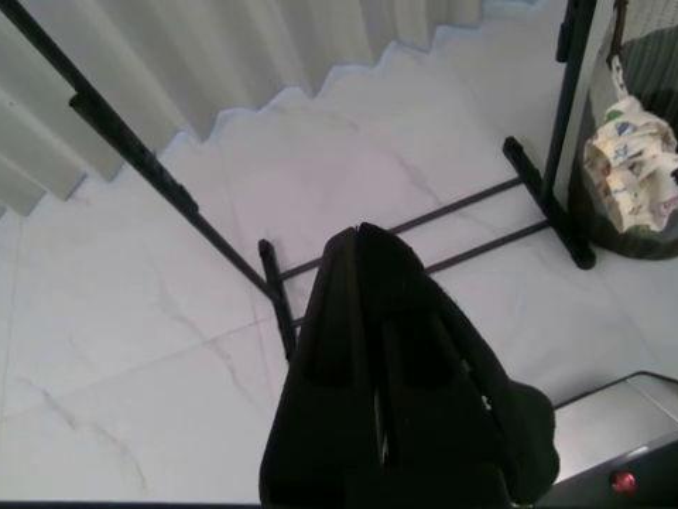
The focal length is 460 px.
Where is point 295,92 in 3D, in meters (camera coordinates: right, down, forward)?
(-0.148, -0.555, 1.564)

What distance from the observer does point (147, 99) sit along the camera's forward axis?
1431 millimetres

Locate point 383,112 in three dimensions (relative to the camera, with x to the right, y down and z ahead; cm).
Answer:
(13.8, -44.3, 143.6)

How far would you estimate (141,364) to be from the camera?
3.986ft

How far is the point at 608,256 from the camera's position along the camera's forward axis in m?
1.065

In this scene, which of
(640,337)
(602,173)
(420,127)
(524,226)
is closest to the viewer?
(602,173)

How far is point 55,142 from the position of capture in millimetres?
1427

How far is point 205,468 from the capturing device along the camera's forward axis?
1.037m

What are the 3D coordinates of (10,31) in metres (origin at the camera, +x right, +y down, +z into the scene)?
(-0.852, -0.578, 1.140)

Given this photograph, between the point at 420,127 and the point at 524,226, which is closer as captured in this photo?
the point at 524,226

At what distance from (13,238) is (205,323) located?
2.906 ft

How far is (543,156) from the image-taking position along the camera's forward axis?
122.4cm

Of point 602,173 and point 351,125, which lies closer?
point 602,173

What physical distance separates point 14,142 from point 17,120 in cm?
7.6

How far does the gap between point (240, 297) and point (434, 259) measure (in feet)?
1.723

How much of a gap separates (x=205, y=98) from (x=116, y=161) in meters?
0.393

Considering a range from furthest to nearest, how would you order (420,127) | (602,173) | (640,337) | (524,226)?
(420,127), (524,226), (640,337), (602,173)

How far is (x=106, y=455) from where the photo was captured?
3.639 feet

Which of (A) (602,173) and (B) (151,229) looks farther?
(B) (151,229)

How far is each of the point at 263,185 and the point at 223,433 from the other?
724 millimetres

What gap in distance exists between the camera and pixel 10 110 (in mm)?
1301

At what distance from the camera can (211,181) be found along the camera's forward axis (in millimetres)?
1471

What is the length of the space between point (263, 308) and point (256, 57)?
2.644ft
